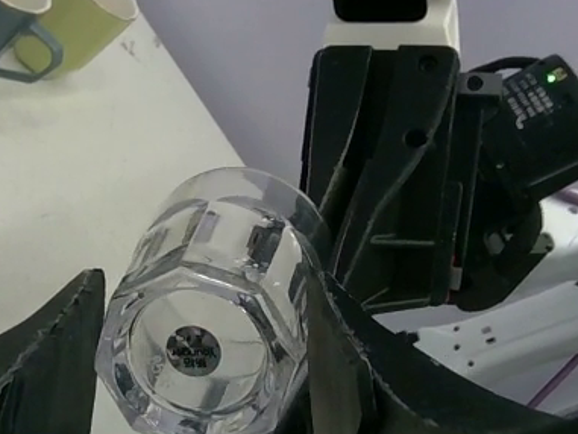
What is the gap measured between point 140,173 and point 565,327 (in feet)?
1.41

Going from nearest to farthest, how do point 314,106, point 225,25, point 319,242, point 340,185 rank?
point 319,242 → point 340,185 → point 314,106 → point 225,25

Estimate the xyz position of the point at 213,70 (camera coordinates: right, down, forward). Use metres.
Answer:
(-0.116, -0.222, 0.889)

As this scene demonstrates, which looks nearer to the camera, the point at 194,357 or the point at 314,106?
the point at 194,357

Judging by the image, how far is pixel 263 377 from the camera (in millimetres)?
132

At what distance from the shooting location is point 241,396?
133 millimetres

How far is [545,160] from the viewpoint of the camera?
0.989 ft

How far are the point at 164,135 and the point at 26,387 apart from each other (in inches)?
25.52

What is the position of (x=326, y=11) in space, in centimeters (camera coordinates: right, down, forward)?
(5.1, -28.5, 82.1)

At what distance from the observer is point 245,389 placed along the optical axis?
133 mm

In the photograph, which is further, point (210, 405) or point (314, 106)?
point (314, 106)

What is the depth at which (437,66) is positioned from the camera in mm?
226

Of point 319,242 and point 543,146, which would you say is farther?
point 543,146

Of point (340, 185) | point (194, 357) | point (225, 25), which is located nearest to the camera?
point (194, 357)

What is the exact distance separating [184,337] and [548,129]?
0.757ft

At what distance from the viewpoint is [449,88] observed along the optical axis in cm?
22.4

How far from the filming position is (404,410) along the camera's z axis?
0.06 metres

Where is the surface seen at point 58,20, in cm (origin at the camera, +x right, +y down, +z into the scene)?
(-21.5, -18.3, 53.0)

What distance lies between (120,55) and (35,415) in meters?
0.70

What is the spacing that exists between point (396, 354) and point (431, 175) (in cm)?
14.9

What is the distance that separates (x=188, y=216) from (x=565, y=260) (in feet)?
1.02

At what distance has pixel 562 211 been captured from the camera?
1.290ft

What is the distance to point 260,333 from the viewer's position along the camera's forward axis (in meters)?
0.13
